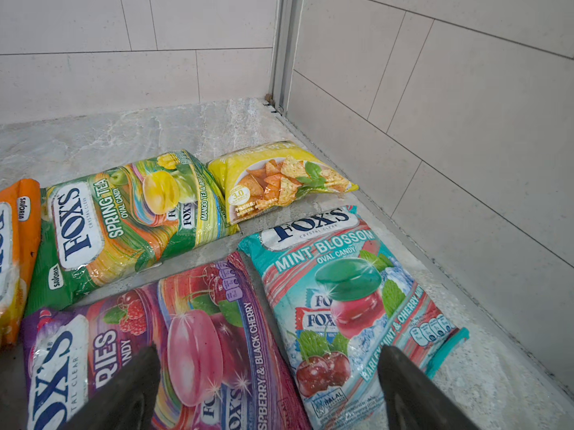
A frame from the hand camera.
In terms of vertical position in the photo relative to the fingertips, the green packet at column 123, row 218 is further up.
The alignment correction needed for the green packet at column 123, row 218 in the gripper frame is 12.0 centimeters to the left and 2.5 centimeters down.
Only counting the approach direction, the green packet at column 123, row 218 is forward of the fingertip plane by 14.4 centimeters.
